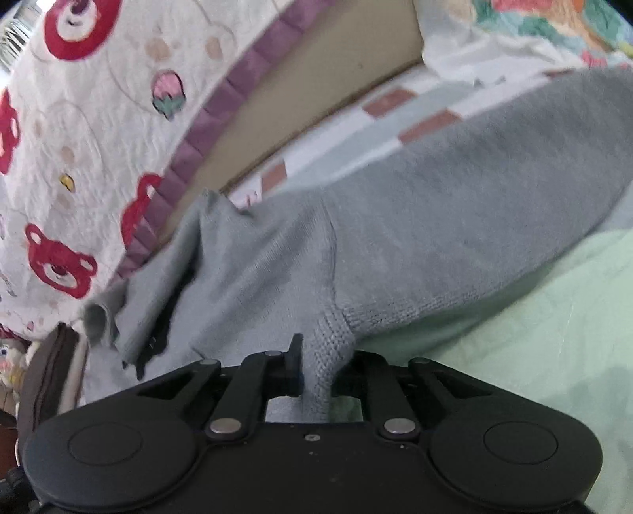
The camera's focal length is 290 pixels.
Given the quilt at pixel 99,131 and the surface at 506,315, return the one closer to the camera. the surface at 506,315
depth from camera for the surface at 540,375
I need it in inches. 4.1 inches
I want the one farther from the camera, the surface at 228,155 or the point at pixel 554,336. the surface at 228,155
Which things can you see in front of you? I can see a grey knitted garment, white fabric printed with bears, pale green fabric, checked fabric, a bit of multicoloured fabric and my black gripper.
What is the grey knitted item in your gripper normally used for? It is normally worn on the upper body to keep a person warm.
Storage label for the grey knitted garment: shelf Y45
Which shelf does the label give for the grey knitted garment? The label gives shelf Y45 for the grey knitted garment.
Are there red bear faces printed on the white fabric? Yes, there are.
